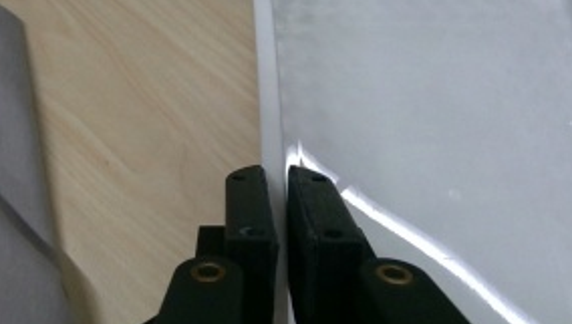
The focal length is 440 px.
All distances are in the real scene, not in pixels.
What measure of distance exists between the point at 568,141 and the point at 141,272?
182 millimetres

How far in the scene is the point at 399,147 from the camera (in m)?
0.185

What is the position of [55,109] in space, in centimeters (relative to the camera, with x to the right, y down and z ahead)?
(-10.7, -2.4, 19.1)

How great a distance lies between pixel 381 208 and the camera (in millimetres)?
173

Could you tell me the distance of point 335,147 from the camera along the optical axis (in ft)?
0.594

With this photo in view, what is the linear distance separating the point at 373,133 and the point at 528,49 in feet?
0.301

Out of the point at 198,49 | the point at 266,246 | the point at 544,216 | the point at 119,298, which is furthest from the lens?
the point at 198,49

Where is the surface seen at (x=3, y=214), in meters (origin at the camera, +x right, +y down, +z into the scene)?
(-0.106, 0.020, 0.150)

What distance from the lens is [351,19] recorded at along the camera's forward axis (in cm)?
21.9

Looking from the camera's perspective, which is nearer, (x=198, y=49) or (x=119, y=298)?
(x=119, y=298)

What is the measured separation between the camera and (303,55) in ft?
0.678

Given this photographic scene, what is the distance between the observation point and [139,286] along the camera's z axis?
0.162m

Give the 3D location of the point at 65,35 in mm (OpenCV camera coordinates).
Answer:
(-111, -64, 209)

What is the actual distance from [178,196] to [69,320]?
62 millimetres

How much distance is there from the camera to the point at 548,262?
17.6cm

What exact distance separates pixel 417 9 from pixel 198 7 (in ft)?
0.358

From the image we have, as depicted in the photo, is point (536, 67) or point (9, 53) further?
point (536, 67)

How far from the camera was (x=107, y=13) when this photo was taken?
0.710 ft

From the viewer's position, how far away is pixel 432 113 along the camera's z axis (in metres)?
0.195

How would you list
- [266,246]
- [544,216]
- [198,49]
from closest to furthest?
[266,246]
[544,216]
[198,49]

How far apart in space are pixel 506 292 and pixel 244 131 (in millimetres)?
119

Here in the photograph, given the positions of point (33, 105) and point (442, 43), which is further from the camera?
point (442, 43)

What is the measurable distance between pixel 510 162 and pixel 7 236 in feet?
0.642
